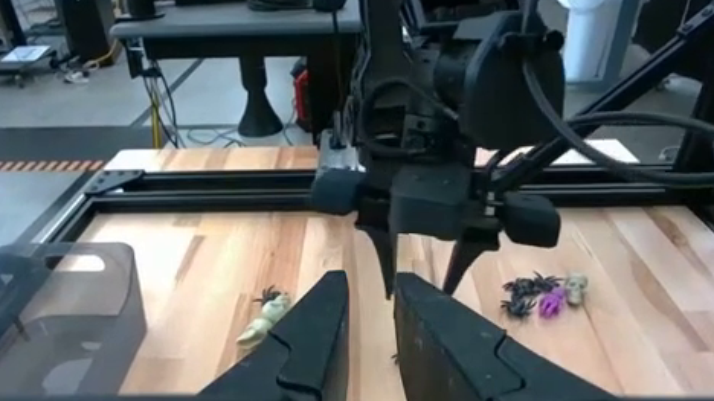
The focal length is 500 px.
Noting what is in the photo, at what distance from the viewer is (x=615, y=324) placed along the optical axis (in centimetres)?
44.6

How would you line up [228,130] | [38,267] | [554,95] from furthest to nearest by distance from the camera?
[228,130] > [38,267] > [554,95]

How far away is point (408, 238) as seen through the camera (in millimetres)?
558

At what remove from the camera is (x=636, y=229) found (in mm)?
565

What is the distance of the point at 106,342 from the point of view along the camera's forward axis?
1.188ft

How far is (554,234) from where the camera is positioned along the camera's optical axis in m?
0.361

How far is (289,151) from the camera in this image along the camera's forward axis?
73.9 cm

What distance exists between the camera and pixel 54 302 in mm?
456

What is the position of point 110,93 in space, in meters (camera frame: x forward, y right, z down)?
(3.508, -1.803, -0.781)

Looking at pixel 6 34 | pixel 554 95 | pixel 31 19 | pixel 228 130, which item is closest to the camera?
pixel 554 95

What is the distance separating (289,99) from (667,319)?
8.938ft

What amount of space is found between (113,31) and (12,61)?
11.941ft

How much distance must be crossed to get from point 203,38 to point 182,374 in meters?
0.649

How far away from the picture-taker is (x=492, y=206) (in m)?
0.379

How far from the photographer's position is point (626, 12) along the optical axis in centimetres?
301.4

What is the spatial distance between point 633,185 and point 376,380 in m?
0.416

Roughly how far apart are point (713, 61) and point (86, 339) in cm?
66.6

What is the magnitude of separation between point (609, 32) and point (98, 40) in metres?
3.594

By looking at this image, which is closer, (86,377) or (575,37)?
(86,377)

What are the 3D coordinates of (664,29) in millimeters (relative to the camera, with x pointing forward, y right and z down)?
(3151, 1890, -1053)

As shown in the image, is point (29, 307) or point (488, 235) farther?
point (29, 307)

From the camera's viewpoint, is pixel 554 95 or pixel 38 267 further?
pixel 38 267

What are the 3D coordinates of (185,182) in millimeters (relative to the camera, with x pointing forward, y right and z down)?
(654, -232, -25)
